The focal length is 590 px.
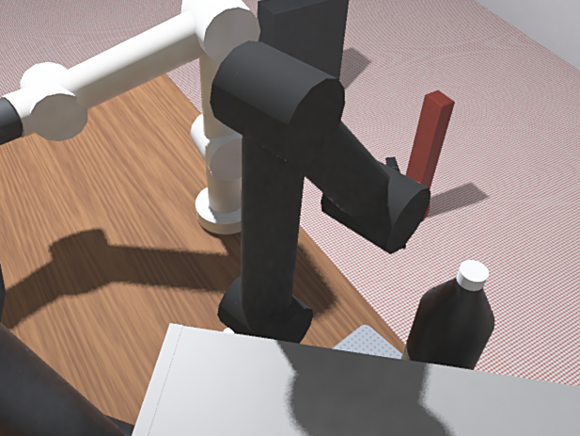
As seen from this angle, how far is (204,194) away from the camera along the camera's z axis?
112.0cm

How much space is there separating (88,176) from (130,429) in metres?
0.65

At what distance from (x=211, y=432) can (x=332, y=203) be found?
27.4cm

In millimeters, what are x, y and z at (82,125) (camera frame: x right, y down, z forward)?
(-328, -145, 920)

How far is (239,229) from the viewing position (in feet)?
3.58

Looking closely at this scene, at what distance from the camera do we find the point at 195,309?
973mm

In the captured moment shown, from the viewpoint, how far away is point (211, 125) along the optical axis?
3.129 feet

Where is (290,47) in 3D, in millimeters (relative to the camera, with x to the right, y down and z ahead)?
(2, -775, 2702)

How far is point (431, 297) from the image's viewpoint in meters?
0.69

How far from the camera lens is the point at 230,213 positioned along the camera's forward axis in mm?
1087

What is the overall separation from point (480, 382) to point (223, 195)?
1.886 ft

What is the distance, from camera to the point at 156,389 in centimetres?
60.1

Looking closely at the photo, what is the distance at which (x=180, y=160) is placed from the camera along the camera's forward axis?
48.92 inches

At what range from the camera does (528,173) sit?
271.9 cm

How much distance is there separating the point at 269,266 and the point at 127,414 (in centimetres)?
36.2

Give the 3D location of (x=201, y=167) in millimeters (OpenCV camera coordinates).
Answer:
(-185, -106, 1230)
